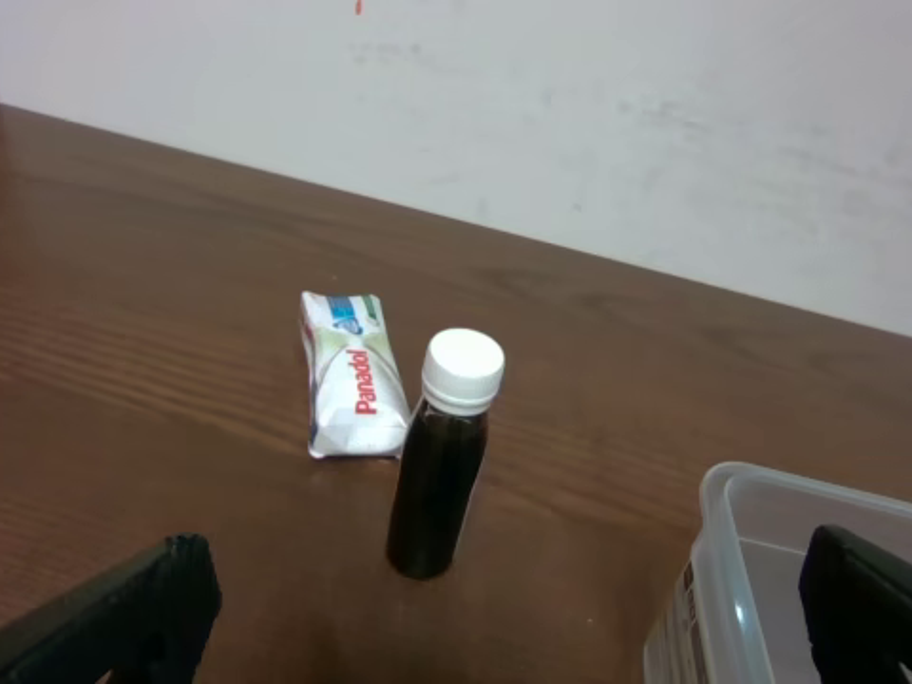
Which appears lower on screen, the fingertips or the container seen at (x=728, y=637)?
the container seen at (x=728, y=637)
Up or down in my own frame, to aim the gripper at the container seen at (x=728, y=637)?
down
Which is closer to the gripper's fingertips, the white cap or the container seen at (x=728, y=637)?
container
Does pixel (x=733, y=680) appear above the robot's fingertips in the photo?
no
